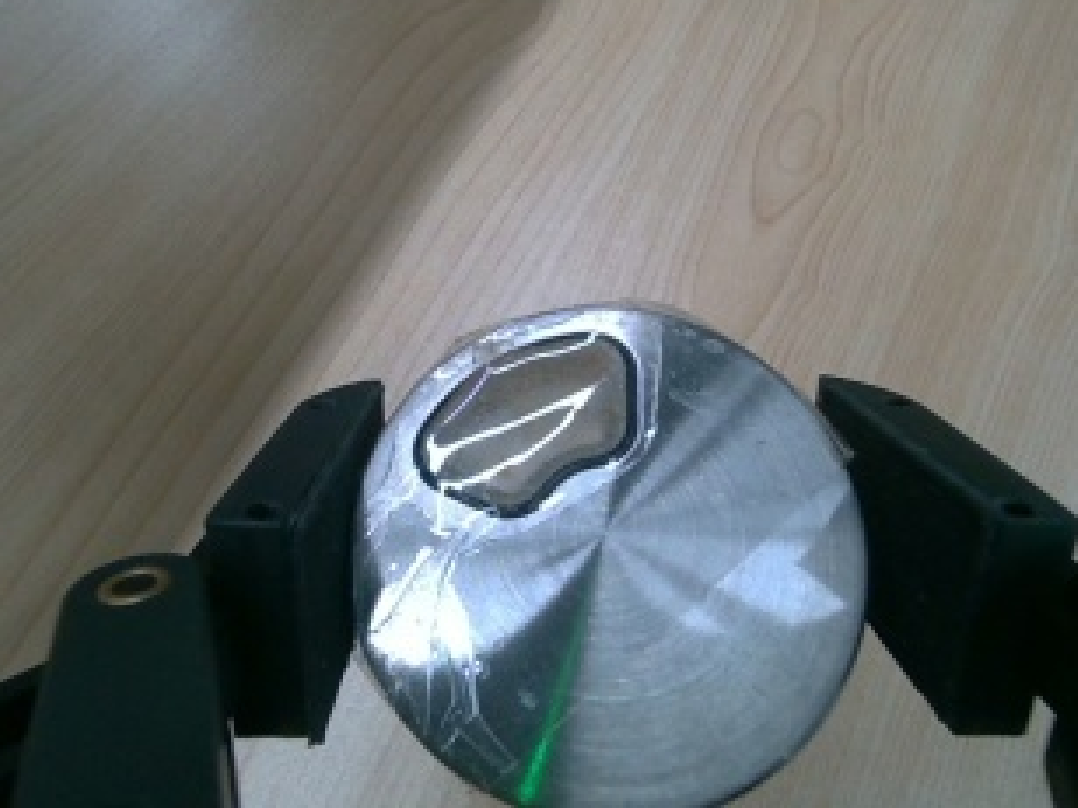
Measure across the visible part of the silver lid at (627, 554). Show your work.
Real size ≈ 5.4 cm
Edge pixels: (355, 554), (862, 554)
Size in pixels = 862 - 355 = 507 px
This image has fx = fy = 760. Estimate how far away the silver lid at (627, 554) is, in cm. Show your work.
Depth = focal length * real size / size in pixels = 760 * 5.4 / 507 = 8.1 cm
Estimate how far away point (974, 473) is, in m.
0.077
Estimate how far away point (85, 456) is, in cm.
32.8
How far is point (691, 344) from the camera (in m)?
0.087
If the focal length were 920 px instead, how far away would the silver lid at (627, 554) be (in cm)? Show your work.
Depth = focal length * real size / size in pixels = 920 * 5.4 / 507 = 9.8 cm
